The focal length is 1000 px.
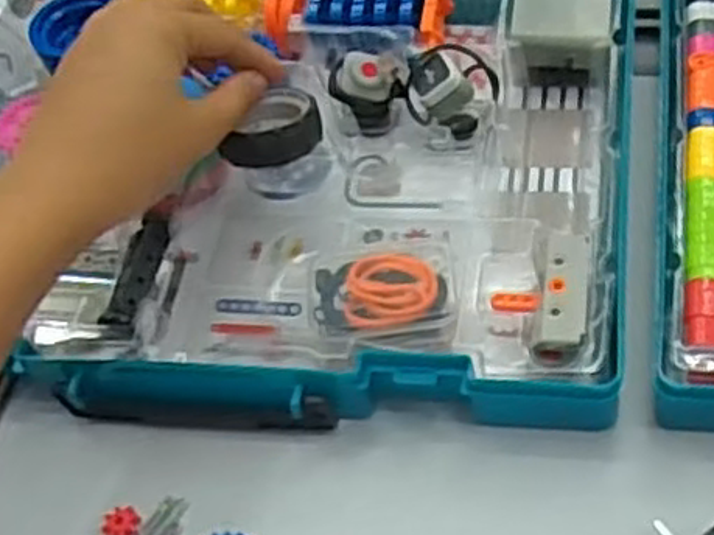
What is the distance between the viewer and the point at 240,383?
43.4 cm

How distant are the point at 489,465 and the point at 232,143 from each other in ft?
0.60

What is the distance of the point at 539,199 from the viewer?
48.4 centimetres

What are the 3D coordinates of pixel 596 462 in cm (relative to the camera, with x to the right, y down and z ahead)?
(10.0, 8.1, 40.8)

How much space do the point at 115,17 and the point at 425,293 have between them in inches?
6.73

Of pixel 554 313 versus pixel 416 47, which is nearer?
pixel 554 313

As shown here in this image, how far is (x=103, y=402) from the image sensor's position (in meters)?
0.46

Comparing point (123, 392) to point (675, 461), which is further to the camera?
point (123, 392)

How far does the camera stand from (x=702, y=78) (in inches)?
18.17

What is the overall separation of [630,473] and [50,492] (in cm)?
24.6

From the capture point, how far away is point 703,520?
1.239ft

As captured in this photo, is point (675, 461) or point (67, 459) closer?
point (675, 461)

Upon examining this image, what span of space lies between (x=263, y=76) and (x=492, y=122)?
4.43 inches

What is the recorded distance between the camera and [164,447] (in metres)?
0.46

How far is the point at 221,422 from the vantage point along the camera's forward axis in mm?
453

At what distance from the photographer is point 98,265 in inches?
20.00

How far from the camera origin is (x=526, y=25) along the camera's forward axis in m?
0.50

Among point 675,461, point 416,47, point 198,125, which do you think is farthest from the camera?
point 416,47

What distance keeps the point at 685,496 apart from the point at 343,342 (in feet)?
0.50

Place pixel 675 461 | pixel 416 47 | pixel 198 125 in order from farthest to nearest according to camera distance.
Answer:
pixel 416 47 > pixel 198 125 > pixel 675 461

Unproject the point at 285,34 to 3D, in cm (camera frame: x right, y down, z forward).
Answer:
(-3.7, -12.6, 54.8)

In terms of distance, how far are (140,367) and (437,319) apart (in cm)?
13.0

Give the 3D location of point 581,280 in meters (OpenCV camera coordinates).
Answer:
(0.094, 0.006, 0.412)
